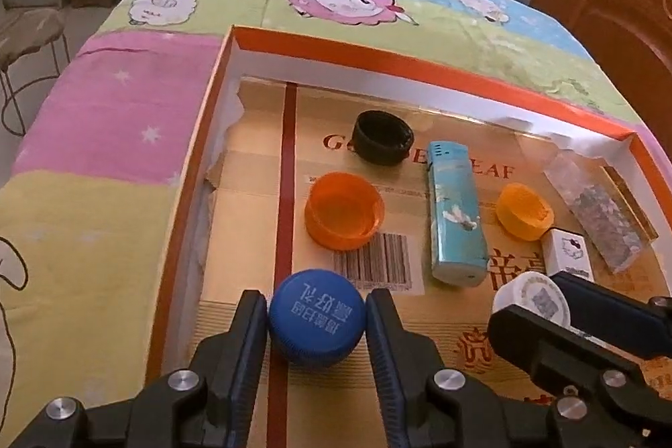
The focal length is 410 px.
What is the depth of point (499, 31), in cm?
38.1
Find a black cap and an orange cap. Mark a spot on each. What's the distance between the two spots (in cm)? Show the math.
Black cap: at (383, 139), depth ≈ 20.4 cm
Orange cap: at (346, 208), depth ≈ 16.0 cm
Offset in the image plane ≈ 4.0 cm
Depth offset = 20.4 − 16.0 = 4.4 cm
Distance = √(offset in the image plane² + depth offset²) = √(4.0² + 4.4²) = 5.9 cm
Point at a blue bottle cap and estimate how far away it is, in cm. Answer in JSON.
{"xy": [316, 308], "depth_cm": 11.5}
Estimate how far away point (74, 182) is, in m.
0.153
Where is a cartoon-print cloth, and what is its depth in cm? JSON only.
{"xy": [51, 300], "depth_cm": 12.1}
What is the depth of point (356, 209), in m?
0.160
